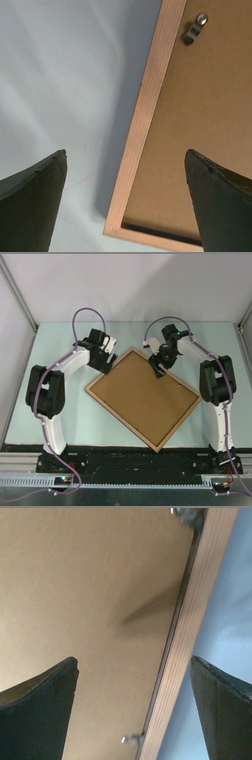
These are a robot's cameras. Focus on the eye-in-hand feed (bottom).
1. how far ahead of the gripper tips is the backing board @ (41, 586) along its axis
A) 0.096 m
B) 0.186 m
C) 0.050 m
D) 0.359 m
C)
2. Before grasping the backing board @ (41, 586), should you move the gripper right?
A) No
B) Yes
A)
